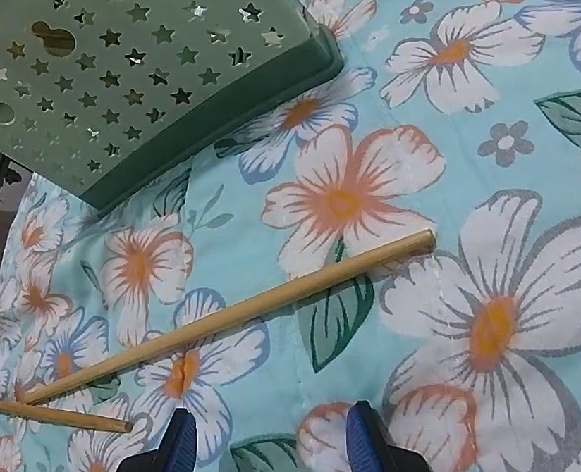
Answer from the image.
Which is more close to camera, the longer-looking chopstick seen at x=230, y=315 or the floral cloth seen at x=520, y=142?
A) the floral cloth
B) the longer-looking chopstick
A

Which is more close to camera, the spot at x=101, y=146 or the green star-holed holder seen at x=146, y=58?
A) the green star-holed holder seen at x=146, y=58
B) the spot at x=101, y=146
A

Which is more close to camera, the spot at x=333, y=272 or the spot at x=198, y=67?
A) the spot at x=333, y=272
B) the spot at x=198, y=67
A

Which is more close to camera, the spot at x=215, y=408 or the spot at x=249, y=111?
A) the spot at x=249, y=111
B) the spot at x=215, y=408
B

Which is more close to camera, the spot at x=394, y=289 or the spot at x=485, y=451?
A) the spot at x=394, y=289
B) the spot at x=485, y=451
B

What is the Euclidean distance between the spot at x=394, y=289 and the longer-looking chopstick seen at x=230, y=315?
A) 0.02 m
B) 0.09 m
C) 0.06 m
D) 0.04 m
C

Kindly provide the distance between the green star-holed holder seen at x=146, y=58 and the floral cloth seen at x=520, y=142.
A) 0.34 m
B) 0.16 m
B

